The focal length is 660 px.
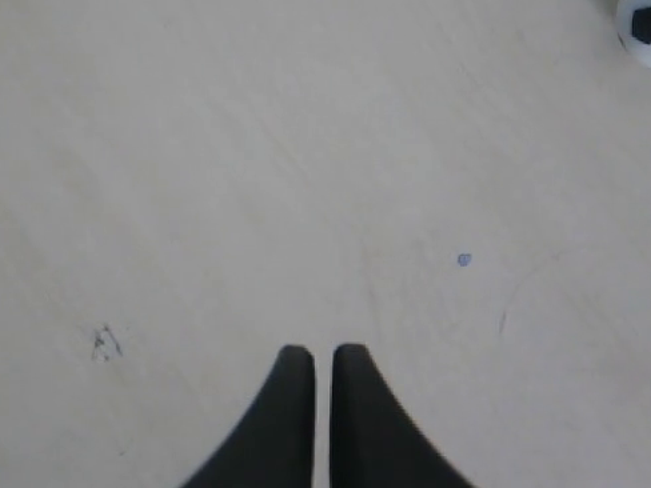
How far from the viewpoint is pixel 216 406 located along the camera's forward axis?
0.755 feet

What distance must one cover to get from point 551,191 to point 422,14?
7.3 cm

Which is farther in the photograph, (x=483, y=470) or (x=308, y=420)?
(x=483, y=470)

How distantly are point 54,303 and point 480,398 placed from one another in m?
0.150

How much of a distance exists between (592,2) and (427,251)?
0.318ft

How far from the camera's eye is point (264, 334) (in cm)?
22.7

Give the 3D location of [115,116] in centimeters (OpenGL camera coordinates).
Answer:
(-7.1, 4.3, -22.2)

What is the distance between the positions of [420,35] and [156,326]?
0.436 feet

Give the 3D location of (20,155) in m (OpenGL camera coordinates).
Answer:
(-0.104, 0.030, -0.224)

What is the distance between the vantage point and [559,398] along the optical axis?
225 mm

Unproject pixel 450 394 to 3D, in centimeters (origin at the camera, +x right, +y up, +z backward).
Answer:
(4.2, -5.1, -22.6)

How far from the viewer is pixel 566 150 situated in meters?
0.217

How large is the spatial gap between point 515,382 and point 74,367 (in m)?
0.151

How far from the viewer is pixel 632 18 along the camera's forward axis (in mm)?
190

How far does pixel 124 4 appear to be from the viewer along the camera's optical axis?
0.218m

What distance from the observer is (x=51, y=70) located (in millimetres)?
221

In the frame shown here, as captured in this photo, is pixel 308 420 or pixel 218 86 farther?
pixel 218 86

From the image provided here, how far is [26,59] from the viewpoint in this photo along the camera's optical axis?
8.70 inches

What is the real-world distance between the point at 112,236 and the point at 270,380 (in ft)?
0.466

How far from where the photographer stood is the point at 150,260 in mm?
226
